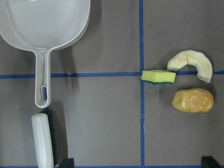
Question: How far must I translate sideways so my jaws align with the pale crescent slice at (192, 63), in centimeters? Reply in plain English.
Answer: Seen from the wrist camera, the pale crescent slice at (192, 63) is offset from the fingertips by 15.6 cm right.

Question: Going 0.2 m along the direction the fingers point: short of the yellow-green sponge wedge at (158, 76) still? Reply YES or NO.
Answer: YES

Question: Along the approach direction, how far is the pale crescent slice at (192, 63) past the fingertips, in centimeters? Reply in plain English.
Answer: Along the gripper's pointing direction, the pale crescent slice at (192, 63) lies ahead of the fingertips by 34.8 cm.

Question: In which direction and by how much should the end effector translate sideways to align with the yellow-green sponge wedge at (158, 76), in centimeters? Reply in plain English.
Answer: Measured sideways from the fingers, the position of the yellow-green sponge wedge at (158, 76) is 6.9 cm right.

